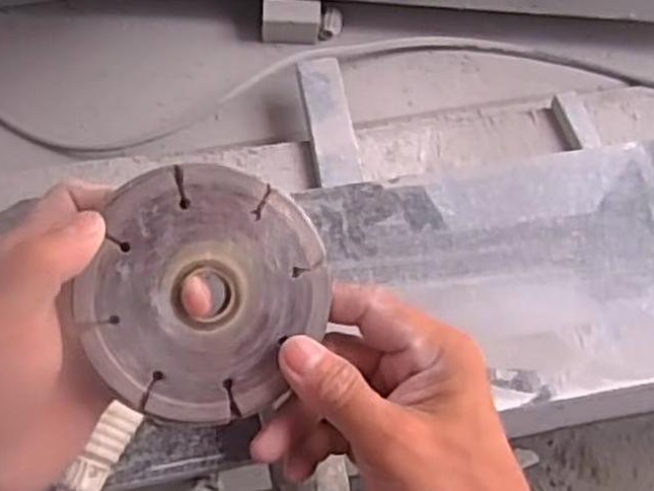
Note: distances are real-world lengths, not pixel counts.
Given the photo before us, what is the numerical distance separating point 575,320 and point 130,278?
44.6cm

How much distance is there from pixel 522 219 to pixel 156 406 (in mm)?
454

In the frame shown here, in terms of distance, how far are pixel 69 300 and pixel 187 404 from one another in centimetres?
6.3

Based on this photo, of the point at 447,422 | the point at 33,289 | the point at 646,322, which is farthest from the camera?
the point at 646,322

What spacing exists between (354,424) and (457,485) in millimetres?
45

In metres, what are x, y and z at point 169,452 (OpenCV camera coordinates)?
(-0.116, 0.152, 0.562)

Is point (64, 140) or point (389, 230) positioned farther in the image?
point (64, 140)

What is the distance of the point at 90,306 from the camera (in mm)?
298

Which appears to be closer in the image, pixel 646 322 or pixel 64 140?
pixel 646 322

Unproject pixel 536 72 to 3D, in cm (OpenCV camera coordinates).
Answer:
(23.2, -19.2, 86.6)

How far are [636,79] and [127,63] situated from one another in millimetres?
559

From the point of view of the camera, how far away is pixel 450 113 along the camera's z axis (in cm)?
83.1

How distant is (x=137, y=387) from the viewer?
30.6 centimetres

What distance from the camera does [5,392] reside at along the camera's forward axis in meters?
0.271

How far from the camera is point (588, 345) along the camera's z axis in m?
0.633

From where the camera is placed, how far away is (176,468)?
1.844 ft

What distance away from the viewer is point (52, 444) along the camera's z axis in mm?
299

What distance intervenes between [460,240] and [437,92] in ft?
0.765

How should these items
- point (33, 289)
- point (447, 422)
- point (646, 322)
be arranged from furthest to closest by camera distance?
point (646, 322) → point (447, 422) → point (33, 289)

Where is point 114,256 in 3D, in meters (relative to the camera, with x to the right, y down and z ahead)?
(-0.084, 0.004, 0.300)

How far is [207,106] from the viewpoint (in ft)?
2.619

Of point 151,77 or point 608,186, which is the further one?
point 151,77

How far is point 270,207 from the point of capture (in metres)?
0.317
